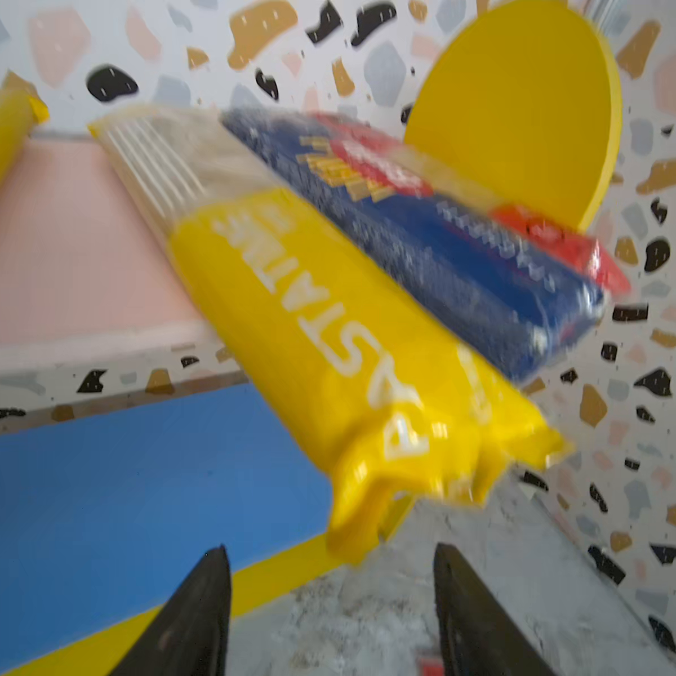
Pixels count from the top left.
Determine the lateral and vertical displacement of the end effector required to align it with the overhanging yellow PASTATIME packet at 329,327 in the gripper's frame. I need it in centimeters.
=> 0.1 centimeters left, 4.0 centimeters up
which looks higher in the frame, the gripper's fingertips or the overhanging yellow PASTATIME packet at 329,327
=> the overhanging yellow PASTATIME packet at 329,327
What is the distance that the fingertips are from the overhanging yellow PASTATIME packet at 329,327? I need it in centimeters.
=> 6.6 centimeters
